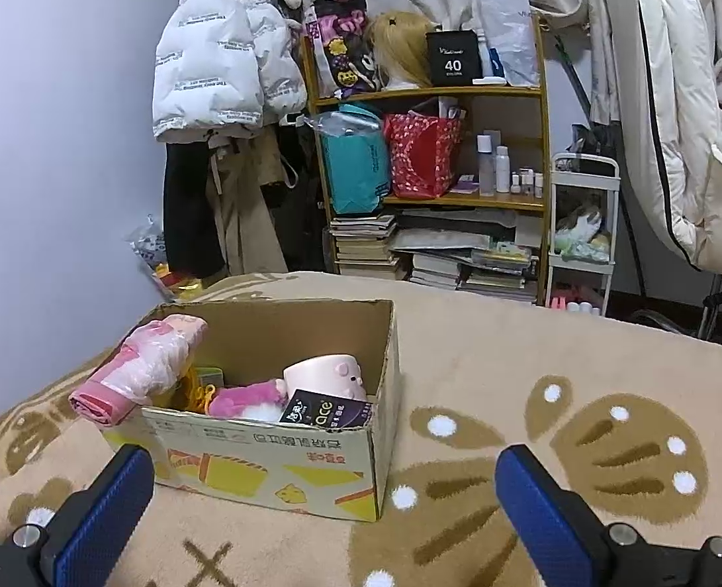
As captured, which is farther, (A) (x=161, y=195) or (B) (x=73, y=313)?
(A) (x=161, y=195)

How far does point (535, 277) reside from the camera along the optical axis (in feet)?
3.808

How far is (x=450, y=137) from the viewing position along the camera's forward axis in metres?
1.096

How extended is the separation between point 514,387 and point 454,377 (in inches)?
2.59

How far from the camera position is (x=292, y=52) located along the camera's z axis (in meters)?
1.052

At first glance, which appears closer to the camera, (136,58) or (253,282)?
(253,282)

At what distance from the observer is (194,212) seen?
1.174m

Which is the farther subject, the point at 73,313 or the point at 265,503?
the point at 73,313

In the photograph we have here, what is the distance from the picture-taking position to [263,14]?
3.168ft

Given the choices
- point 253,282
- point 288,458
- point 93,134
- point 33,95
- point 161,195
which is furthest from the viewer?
point 161,195

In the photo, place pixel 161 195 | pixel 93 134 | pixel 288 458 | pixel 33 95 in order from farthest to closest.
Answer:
pixel 161 195 → pixel 93 134 → pixel 33 95 → pixel 288 458

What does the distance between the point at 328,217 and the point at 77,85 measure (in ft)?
3.224

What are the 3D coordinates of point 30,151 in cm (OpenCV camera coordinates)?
(-98.6, -46.7, 88.5)

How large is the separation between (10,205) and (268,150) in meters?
0.845

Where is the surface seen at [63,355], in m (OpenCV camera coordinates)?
(-0.976, 0.185, 1.073)

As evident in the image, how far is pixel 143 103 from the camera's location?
47.22 inches

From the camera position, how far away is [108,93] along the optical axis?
107.5 centimetres

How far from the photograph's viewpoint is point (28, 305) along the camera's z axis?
949 millimetres

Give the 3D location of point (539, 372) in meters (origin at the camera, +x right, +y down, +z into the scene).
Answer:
(0.196, 0.082, 0.412)

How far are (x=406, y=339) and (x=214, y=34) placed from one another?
93.4 centimetres

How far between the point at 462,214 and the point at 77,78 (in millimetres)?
1330

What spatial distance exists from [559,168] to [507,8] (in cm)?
46.0

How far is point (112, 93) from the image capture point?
109.1 cm
